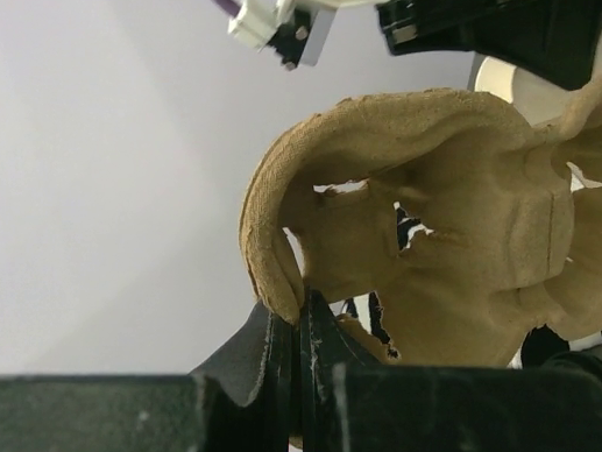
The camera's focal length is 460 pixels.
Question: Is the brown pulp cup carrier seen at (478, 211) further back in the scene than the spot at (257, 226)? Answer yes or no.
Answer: yes

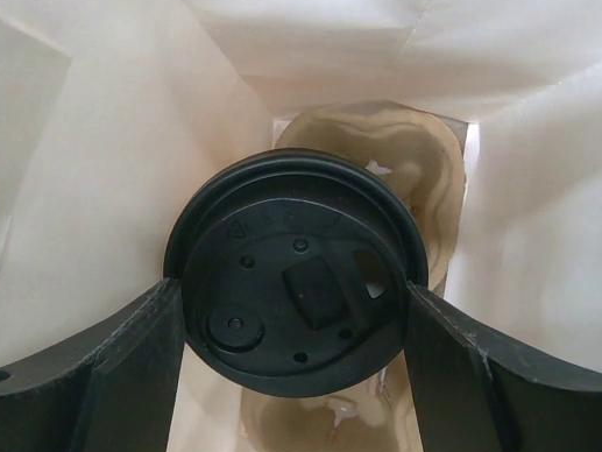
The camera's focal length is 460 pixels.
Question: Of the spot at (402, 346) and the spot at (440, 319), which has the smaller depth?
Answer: the spot at (440, 319)

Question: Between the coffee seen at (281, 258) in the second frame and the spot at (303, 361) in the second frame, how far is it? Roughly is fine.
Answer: 4 cm

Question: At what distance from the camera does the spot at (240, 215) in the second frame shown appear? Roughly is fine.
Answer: 13 cm

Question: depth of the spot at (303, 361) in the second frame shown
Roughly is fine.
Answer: 15 cm

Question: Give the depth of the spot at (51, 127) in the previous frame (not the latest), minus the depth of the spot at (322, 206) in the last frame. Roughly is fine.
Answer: 49 cm

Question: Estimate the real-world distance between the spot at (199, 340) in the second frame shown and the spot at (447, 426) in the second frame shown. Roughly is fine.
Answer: 8 cm

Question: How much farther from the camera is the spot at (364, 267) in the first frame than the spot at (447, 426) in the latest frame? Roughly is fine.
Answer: 5 cm

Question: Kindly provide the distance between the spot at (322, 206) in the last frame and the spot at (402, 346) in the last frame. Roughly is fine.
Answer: 5 cm

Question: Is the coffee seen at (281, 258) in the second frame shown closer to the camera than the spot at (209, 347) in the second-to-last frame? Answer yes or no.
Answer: yes

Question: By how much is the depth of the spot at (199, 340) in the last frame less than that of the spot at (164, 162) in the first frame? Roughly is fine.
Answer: 54 cm

